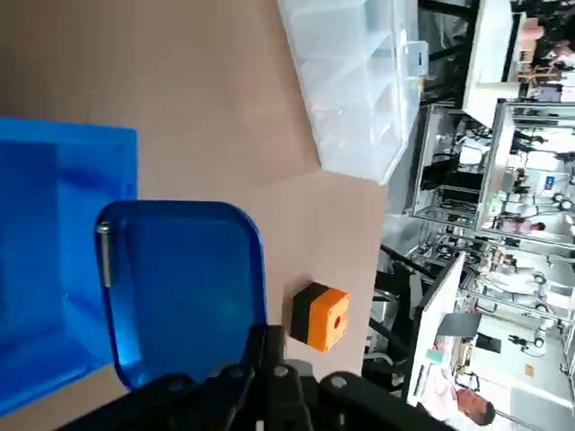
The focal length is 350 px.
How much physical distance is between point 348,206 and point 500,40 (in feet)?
6.573

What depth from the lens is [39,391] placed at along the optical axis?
0.213 metres

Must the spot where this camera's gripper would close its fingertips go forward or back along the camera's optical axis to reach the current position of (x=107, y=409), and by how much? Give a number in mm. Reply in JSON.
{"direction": "back", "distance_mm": 64}

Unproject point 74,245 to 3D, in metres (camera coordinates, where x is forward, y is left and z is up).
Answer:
(0.238, 0.148, -0.020)

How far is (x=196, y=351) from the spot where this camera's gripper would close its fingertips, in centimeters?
4.5

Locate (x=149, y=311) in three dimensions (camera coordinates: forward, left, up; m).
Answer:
(0.175, 0.070, -0.048)

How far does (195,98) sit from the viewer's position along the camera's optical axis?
320mm

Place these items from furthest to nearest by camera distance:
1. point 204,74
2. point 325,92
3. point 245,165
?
point 325,92
point 245,165
point 204,74

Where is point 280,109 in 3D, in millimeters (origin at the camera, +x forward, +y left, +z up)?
(427, 10, 133)

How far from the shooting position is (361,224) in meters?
0.726

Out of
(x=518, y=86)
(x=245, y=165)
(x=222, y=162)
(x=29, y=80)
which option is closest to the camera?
(x=29, y=80)

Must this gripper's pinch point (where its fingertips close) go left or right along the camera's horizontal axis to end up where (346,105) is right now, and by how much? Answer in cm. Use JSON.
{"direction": "right", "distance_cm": 8.0}

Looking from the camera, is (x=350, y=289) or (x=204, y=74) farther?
(x=350, y=289)

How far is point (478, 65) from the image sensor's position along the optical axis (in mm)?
1618

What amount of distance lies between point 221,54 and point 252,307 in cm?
26.7

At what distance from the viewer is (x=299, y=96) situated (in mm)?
454

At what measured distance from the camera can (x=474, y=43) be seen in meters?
1.523

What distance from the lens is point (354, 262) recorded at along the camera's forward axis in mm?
733

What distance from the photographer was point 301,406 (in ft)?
0.276

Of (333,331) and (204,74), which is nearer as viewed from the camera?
(204,74)

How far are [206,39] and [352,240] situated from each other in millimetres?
482

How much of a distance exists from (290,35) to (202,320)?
13.97 inches

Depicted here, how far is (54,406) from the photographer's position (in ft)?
0.878

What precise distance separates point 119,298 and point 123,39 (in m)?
0.196

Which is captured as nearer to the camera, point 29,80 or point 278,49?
point 29,80

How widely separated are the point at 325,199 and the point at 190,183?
28.2 cm

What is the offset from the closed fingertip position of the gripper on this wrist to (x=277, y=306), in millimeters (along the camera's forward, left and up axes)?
(356, 8, -77)
